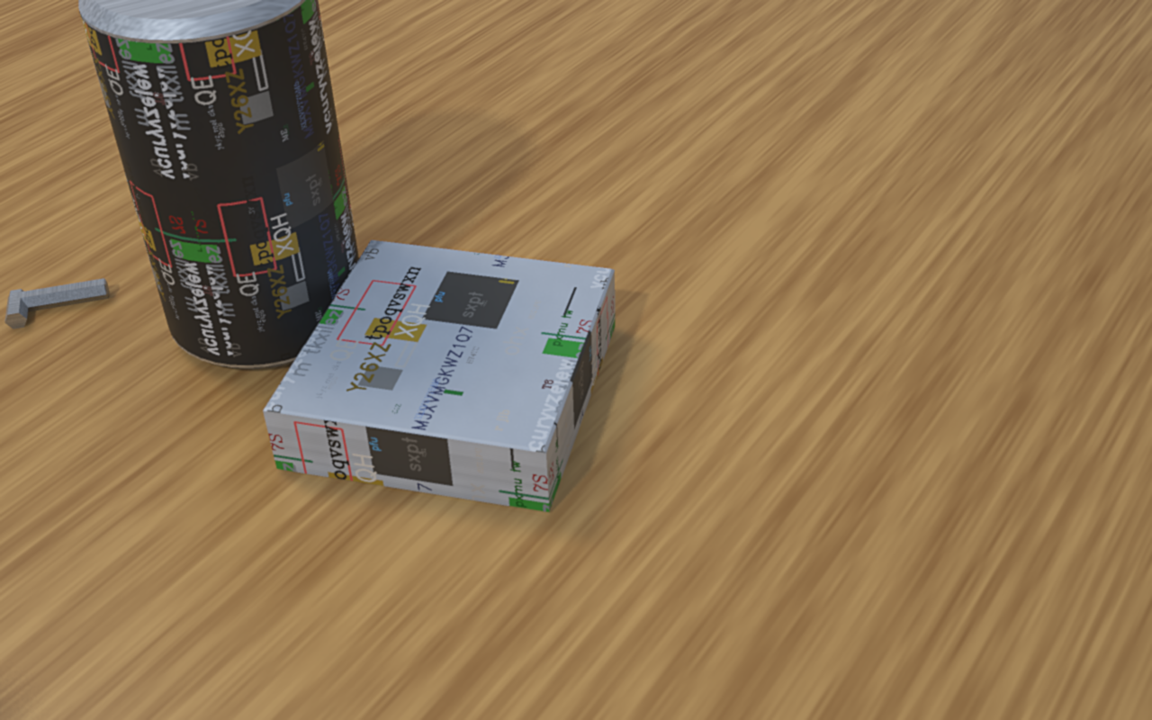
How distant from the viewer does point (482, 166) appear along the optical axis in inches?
20.67

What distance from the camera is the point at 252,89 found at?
14.49 inches

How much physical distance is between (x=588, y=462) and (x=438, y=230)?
5.35 inches

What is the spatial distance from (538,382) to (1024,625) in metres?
0.148

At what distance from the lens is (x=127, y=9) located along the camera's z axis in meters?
0.359

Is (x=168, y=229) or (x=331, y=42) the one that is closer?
(x=168, y=229)

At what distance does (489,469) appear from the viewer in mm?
372

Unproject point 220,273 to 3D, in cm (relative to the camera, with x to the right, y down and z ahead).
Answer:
(-10.8, -2.6, 40.2)

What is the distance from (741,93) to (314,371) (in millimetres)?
257

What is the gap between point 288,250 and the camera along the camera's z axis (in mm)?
404

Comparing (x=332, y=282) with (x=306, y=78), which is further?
(x=332, y=282)

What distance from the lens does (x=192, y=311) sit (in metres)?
0.416

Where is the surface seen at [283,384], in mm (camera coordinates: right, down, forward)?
(-86, 7, 387)

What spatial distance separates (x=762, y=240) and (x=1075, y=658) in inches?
7.75

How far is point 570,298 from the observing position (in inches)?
16.35

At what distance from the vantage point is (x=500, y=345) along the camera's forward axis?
398 millimetres

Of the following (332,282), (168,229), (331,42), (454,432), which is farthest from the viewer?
(331,42)

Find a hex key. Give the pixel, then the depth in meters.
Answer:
[52, 299], 0.457 meters
